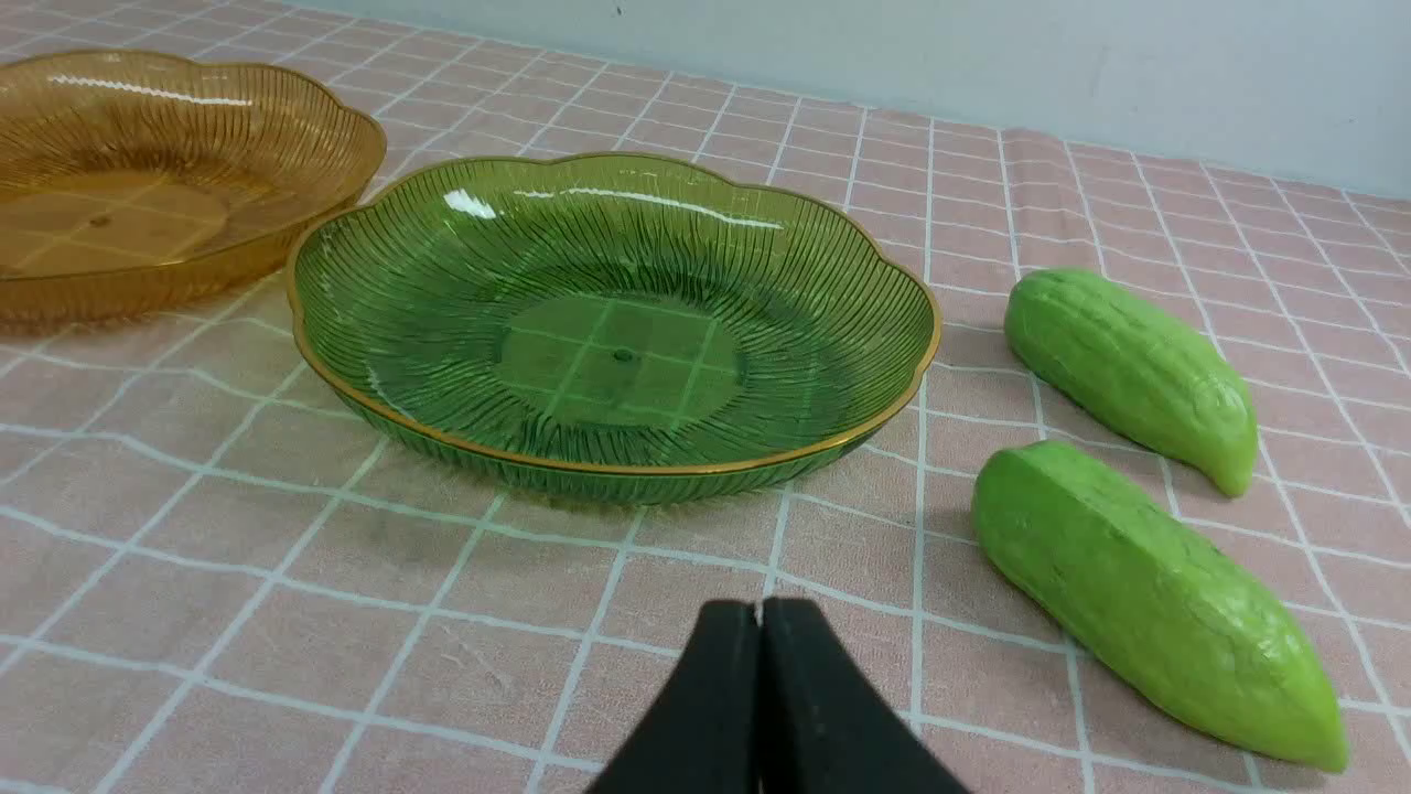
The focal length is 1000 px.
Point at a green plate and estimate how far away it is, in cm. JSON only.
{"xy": [620, 326], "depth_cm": 43.7}
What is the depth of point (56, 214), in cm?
45.6
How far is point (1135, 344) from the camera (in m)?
0.405
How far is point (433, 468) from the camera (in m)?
0.350
